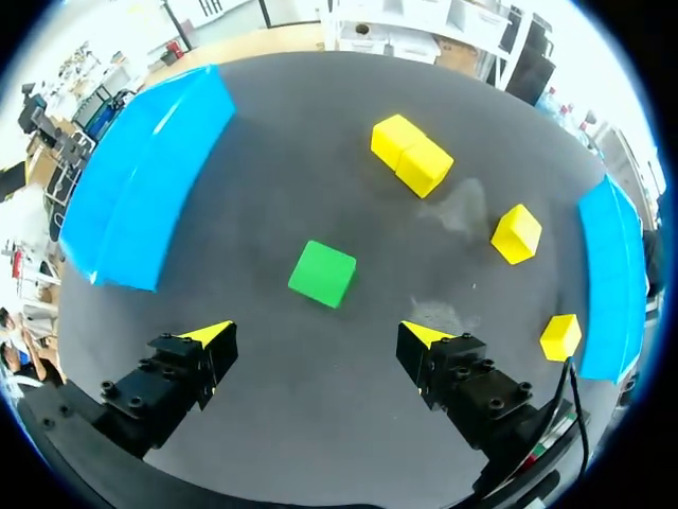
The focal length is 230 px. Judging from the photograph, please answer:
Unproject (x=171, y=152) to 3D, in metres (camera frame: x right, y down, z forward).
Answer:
(-0.132, -0.082, 0.144)

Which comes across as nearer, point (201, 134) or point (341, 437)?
point (341, 437)

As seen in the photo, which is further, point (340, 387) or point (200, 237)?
point (200, 237)

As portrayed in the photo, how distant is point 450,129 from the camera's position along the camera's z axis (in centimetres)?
17.2

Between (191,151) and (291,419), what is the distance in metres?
0.238

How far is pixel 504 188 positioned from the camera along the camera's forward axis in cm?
14.9

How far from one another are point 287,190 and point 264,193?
19 millimetres

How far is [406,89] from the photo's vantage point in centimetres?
19.4

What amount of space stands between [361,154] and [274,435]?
230 millimetres

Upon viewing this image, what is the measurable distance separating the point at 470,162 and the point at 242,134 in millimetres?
222

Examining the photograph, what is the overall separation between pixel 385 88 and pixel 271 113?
0.128 meters

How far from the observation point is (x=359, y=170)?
16.8 cm

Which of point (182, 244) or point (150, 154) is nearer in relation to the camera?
point (150, 154)

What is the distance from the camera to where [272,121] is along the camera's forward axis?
0.645 feet

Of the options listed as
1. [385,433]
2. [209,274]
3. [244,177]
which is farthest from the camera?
[244,177]

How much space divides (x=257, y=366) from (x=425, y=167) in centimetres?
17.6

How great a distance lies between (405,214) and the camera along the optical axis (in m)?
0.153

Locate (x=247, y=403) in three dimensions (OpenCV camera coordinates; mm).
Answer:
(-57, 112, 126)

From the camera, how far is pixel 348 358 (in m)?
0.130

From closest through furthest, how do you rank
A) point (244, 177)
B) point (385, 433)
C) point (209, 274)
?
1. point (385, 433)
2. point (209, 274)
3. point (244, 177)

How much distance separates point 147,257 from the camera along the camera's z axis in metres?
0.145

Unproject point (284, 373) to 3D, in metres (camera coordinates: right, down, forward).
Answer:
(-0.028, 0.084, 0.131)

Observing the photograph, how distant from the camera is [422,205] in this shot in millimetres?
154
